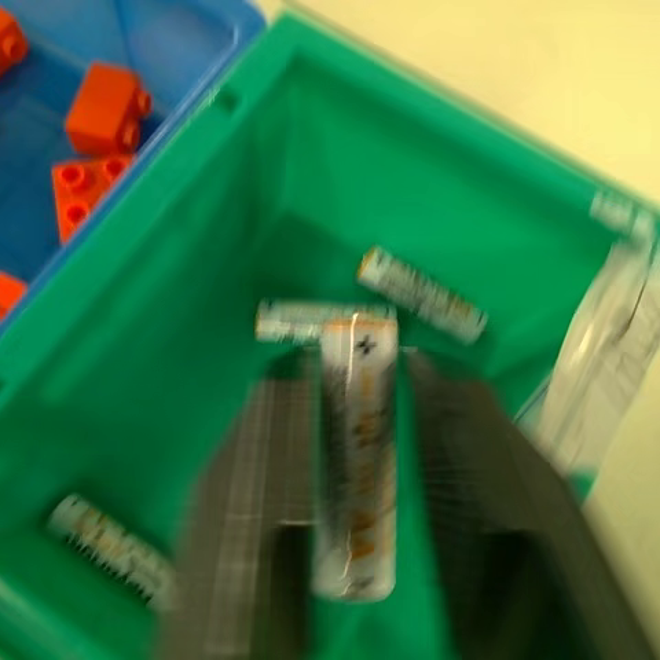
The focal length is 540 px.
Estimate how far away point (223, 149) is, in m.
0.14
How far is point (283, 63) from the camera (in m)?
0.15
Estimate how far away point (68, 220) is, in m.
0.20
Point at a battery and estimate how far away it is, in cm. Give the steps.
Location: (400, 282)
Opposite edges: (362, 260), (482, 332)
Apparent span = √((482 − 362)² + (332 − 260)²) = 140 px
Actual span ≈ 5.1 cm
Depth = focal length × actual span ÷ apparent span = 540 × 5.1 ÷ 140 = 19.7 cm
